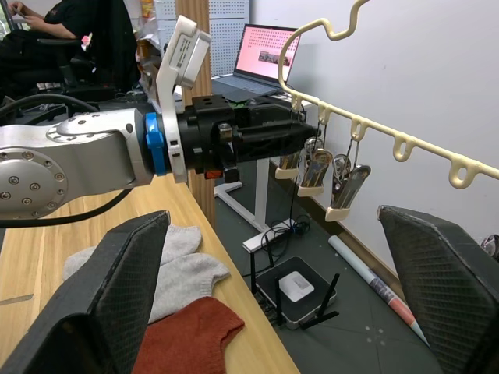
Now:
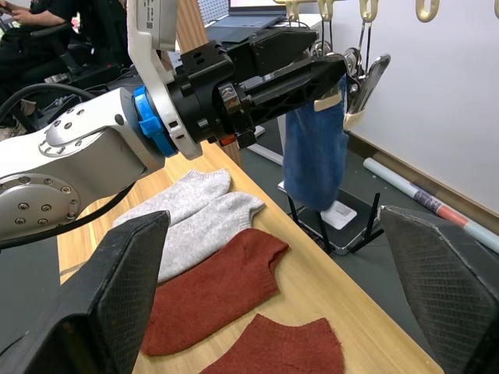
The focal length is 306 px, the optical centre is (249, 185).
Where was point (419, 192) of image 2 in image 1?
[376, 280]
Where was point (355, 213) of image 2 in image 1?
[312, 288]
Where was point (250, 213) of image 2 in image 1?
[213, 280]
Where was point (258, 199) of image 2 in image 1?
[224, 267]
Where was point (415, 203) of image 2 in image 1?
[370, 290]
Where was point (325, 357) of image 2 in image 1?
out of view
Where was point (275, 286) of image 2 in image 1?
[223, 368]
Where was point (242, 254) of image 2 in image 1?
[196, 324]
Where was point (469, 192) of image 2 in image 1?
hidden
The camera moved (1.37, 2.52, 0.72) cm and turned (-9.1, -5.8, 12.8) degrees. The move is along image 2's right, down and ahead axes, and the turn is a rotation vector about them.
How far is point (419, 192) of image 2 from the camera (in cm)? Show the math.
In image 1: (376, 280)
Lens distortion: small
Without the rotation = (376, 280) rotated by (9.1, 5.8, -12.8) degrees = (423, 198)
Disparity in y = 198 - 192 = 6 px, too small to triangulate
Depth by eye ≈ 114.2 cm
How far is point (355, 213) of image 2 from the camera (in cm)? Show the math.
In image 1: (312, 288)
Lens distortion: small
Without the rotation = (312, 288) rotated by (9.1, 5.8, -12.8) degrees = (358, 219)
Disparity in y = 219 - 213 = 6 px, too small to triangulate
Depth by eye ≈ 110.7 cm
